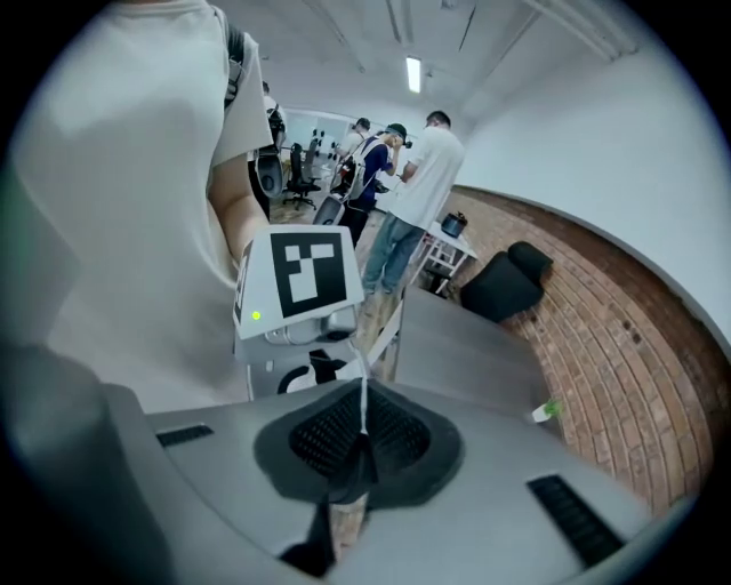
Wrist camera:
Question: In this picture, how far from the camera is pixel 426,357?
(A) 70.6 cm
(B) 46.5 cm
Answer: B

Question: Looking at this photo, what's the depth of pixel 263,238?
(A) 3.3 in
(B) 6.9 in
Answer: A

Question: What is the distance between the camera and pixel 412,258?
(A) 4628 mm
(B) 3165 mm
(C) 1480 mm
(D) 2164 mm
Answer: D

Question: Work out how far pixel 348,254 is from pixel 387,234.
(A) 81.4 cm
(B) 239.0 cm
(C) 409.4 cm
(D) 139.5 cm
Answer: D

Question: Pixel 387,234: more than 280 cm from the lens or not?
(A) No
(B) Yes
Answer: A

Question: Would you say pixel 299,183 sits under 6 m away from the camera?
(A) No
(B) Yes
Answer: B

